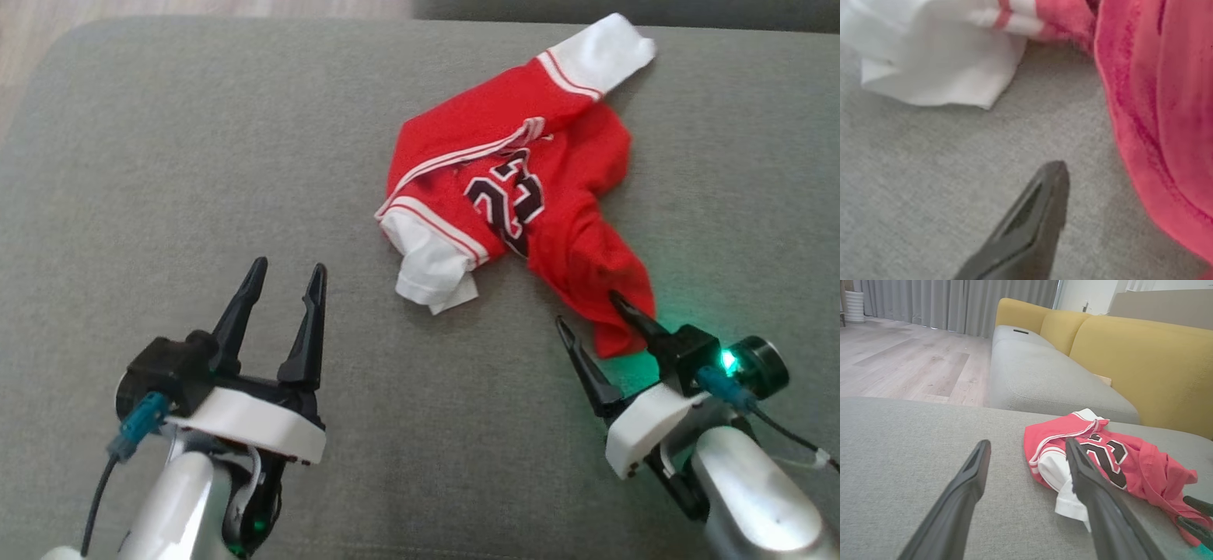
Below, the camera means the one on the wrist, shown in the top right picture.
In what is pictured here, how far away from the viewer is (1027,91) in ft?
0.587

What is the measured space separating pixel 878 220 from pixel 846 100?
0.063 metres

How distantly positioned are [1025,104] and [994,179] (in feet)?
0.112

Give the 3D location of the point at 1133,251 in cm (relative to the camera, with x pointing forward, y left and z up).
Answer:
(12.4, -2.9, -3.1)

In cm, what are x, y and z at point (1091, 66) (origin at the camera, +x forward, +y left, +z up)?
(18.0, -2.5, 2.9)

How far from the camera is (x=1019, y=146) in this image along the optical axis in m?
0.161

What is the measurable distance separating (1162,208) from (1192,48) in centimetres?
3.9

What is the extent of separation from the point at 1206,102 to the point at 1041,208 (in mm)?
44

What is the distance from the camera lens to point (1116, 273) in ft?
0.398

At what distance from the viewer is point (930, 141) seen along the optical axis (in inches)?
6.82

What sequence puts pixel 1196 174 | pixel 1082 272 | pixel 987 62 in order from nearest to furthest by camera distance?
pixel 1196 174, pixel 1082 272, pixel 987 62

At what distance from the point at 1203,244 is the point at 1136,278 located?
0.026 m

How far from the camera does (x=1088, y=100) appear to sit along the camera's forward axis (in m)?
0.168

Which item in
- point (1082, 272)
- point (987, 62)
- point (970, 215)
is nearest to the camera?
point (1082, 272)

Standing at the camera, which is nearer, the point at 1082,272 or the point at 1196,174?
the point at 1196,174

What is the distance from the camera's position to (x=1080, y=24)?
165mm

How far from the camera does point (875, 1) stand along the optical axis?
165 millimetres

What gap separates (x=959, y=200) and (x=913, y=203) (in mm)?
15

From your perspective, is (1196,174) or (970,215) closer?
(1196,174)

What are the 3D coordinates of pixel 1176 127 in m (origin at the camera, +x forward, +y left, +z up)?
(0.105, -0.035, 0.003)

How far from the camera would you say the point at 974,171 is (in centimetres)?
15.9

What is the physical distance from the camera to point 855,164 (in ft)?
0.572
